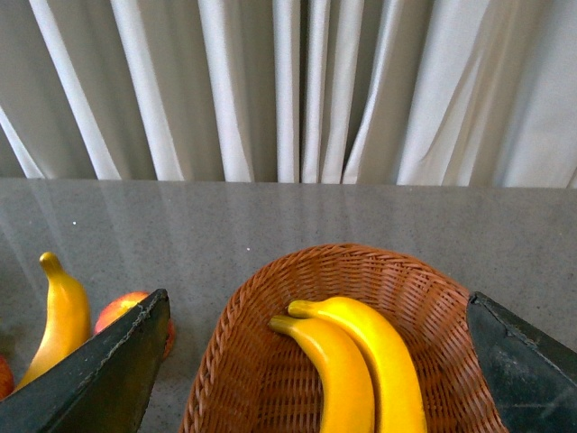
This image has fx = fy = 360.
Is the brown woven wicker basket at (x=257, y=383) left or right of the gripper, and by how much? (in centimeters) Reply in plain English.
For the fingers to line up with the brown woven wicker basket at (x=257, y=383), the hand should shift 3.6 cm left.

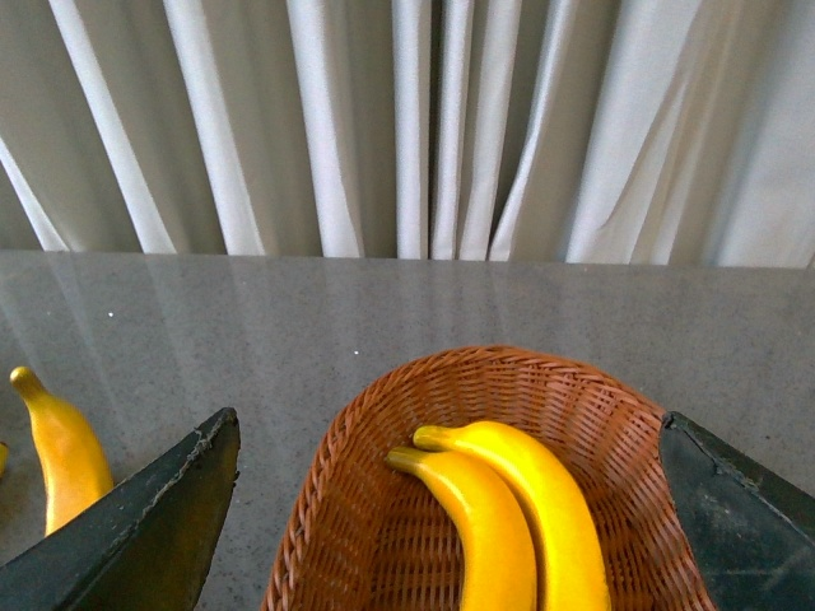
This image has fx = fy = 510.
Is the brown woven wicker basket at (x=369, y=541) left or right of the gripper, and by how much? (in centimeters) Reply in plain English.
For the fingers to line up with the brown woven wicker basket at (x=369, y=541), the hand should shift 3.2 cm left.

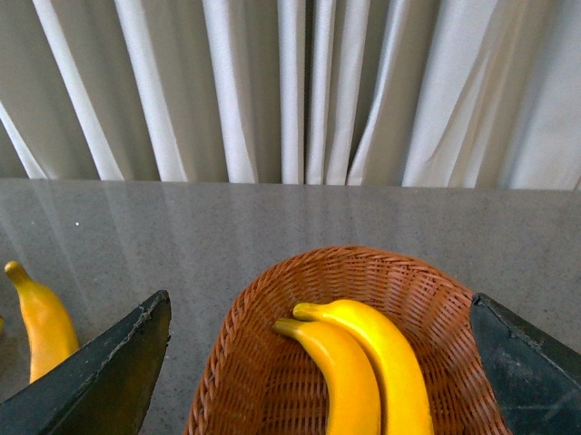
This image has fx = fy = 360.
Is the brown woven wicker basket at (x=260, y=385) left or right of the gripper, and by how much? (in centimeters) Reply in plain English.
For the fingers to line up with the brown woven wicker basket at (x=260, y=385), the hand should shift 3.4 cm left.

